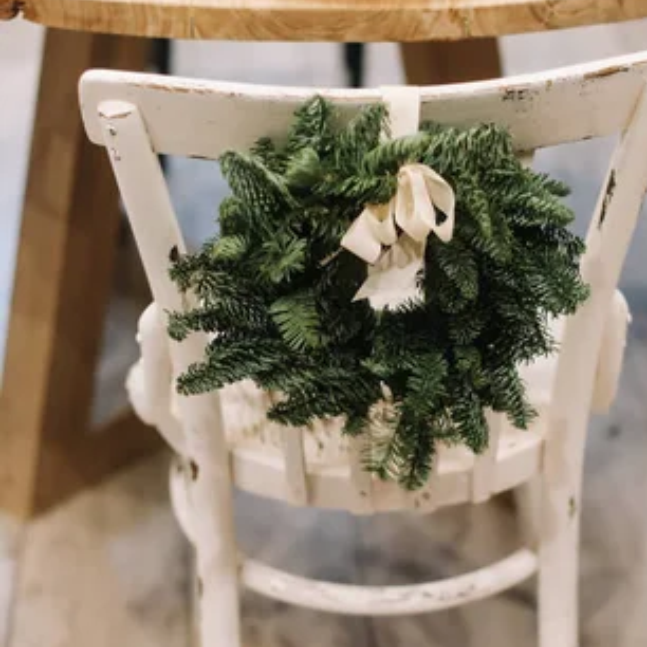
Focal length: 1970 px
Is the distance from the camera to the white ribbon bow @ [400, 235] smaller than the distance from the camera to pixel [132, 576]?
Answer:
yes
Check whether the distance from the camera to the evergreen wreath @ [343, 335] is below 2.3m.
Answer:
yes
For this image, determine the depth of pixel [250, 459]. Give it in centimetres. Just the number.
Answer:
184.1
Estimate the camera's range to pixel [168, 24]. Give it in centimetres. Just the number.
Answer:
177.0
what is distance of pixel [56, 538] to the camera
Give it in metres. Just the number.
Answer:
2.434
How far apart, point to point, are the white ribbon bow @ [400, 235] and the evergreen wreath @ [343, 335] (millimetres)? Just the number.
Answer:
103
